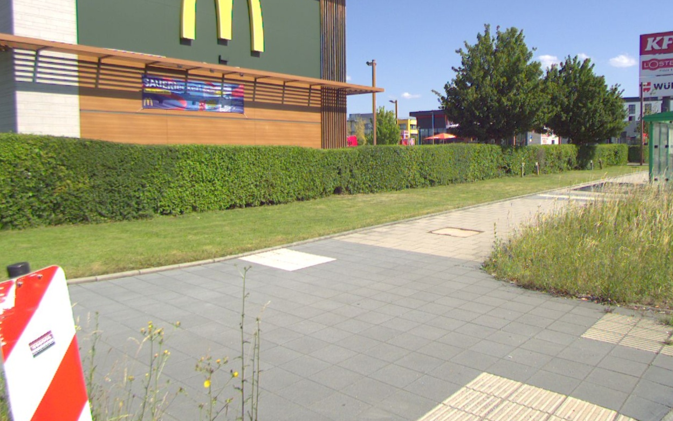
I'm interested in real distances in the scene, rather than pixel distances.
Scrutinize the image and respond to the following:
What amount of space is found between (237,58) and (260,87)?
1353 millimetres

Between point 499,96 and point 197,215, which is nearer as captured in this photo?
point 197,215

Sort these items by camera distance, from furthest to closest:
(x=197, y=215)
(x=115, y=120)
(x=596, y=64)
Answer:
(x=596, y=64) > (x=115, y=120) > (x=197, y=215)

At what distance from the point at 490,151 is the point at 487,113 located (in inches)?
71.4

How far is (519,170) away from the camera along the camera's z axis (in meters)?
23.8

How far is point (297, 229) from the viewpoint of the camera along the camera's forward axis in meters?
9.68

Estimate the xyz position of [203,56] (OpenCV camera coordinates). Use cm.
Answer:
(-456, -510, 1841)

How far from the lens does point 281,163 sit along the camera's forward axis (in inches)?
525

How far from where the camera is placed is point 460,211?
39.7ft

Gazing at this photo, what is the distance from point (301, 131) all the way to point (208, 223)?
40.2 ft

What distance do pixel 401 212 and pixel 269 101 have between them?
1068cm

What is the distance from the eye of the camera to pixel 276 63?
2080 cm

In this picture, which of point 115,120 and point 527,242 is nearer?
point 527,242

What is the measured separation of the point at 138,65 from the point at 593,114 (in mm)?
24373

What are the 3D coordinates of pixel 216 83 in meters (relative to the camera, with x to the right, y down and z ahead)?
(-4.22, -4.30, 18.91)

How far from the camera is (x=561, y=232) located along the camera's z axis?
294 inches

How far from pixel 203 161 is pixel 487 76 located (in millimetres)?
15050

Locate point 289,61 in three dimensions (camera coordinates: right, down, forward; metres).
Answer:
(-1.87, -5.75, 21.32)

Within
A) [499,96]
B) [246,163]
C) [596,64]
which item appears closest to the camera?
[246,163]

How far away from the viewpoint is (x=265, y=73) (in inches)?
754

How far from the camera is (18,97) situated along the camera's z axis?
47.5 feet

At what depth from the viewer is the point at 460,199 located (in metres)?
14.0

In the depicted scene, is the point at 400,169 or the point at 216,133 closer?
the point at 400,169
